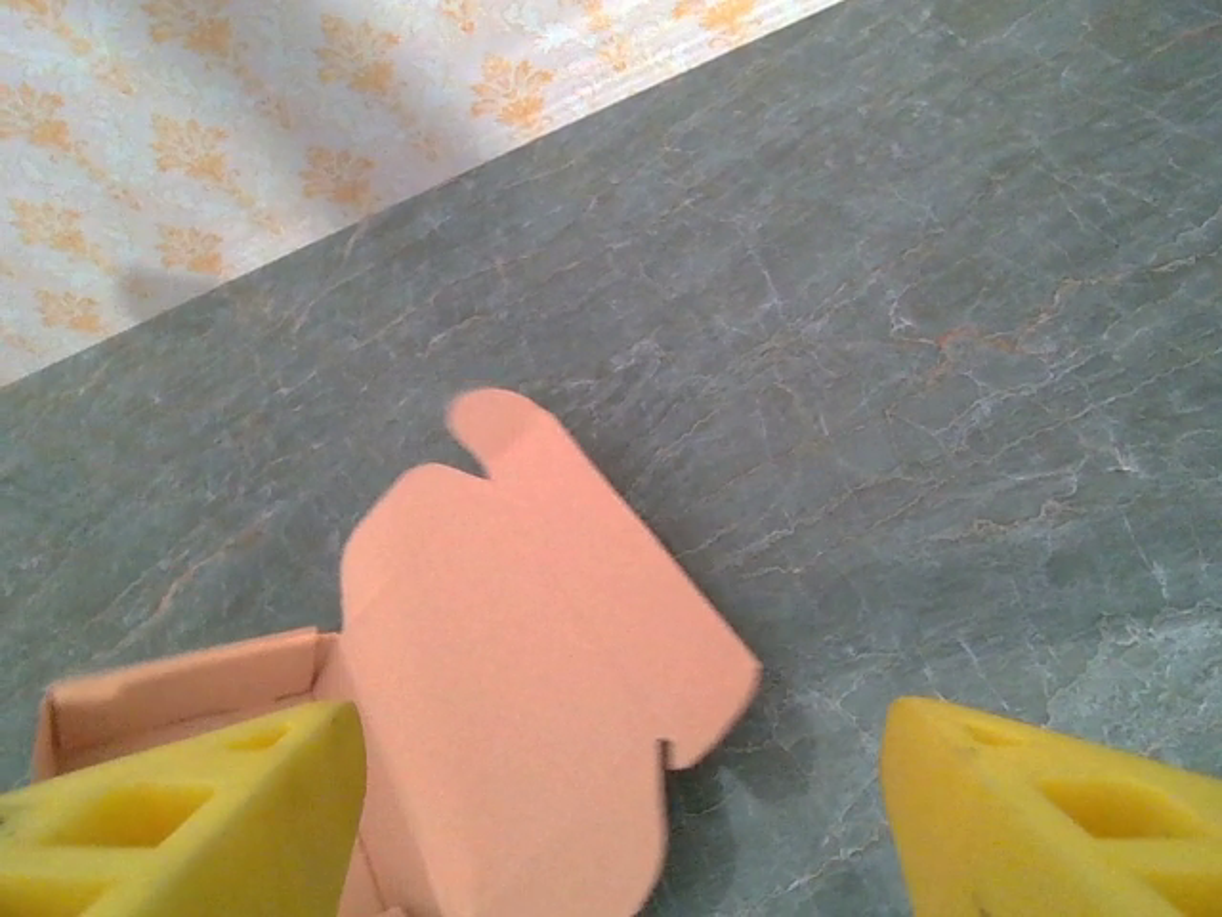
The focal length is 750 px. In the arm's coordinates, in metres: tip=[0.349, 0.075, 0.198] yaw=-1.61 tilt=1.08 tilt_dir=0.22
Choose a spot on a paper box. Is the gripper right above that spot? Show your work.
Paper box: at (531, 660)
Spot straight below the gripper: (872, 849)
Error right in the picture ≈ -0.116 m
Error up in the picture ≈ 0.069 m
Picture right, in the arm's axes = (cos(yaw), sin(yaw)) = (cos(-1.61), sin(-1.61)) = (-0.039, -0.999)
Picture up, in the arm's axes = (-sin(yaw), cos(yaw)) = (0.999, -0.039)
Move = error right × picture right + error up × picture up = -0.116 × (-0.039, -0.999) + 0.069 × (0.999, -0.039) = (0.073, 0.113) m
Goal = tip + move = (0.349, 0.075) + (0.073, 0.113) = (0.422, 0.188) m
Length of the move = √(0.073² + 0.113²) = 0.135 m
Lined up (within 0.02 m)? 0.135 ≥ 0.02, so no
